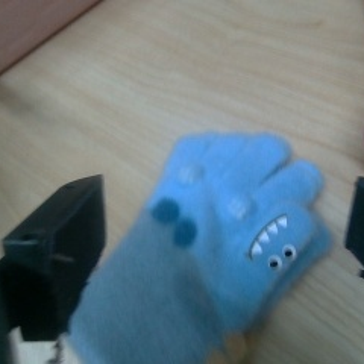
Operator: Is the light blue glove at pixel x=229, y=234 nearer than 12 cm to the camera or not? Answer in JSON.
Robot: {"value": false}
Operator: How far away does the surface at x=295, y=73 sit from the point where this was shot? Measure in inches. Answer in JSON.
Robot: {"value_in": 8}
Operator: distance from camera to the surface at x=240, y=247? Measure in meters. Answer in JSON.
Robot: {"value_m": 0.15}
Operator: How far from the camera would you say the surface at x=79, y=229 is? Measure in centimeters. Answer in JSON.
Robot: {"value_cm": 8}
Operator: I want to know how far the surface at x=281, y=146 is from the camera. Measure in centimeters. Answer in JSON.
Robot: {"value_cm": 18}
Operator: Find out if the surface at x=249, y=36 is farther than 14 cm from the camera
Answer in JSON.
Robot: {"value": true}
